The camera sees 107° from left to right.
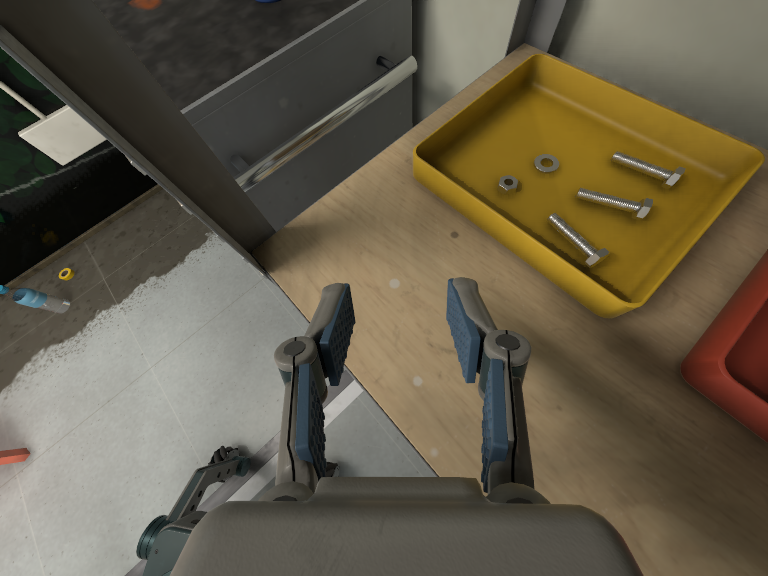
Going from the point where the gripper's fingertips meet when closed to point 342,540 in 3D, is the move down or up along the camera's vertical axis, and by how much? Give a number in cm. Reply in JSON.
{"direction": "down", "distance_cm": 2.6}

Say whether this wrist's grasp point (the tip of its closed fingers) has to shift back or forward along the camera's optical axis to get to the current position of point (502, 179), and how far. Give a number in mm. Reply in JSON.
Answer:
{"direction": "forward", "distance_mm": 149}

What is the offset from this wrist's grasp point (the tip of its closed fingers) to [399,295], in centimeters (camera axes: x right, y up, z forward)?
(0.7, 0.7, 12.6)

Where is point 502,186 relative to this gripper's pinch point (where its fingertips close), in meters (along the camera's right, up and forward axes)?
(0.109, 0.113, 0.146)

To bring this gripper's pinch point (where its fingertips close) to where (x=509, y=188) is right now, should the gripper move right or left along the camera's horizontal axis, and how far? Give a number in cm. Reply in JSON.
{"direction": "right", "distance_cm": 11.5}

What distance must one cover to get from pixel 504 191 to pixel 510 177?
0.02 m

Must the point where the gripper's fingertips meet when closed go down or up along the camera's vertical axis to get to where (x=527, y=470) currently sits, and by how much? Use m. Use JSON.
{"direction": "down", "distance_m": 0.031}

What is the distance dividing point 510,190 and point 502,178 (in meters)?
0.01

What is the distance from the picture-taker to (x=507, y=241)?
256 mm

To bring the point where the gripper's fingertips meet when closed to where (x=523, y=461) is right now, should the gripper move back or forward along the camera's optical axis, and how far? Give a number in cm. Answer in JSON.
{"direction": "back", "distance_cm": 6.4}

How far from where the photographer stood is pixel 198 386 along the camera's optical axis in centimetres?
120.5

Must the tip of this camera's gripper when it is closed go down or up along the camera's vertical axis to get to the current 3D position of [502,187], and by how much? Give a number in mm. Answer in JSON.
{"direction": "up", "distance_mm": 112}

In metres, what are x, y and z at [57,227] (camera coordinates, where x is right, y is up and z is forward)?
(-1.660, 0.308, 1.457)

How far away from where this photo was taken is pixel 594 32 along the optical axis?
1.139 feet

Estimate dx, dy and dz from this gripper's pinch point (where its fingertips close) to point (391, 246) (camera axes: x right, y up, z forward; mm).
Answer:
(0, 54, 146)

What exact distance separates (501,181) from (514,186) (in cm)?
1.3

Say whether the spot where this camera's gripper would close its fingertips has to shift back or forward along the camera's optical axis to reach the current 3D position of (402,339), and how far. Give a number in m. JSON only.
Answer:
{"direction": "forward", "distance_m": 0.110}

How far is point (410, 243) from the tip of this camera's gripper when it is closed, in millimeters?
157

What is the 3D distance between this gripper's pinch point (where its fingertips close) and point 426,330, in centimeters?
11.7

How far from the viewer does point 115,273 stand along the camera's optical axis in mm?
1466
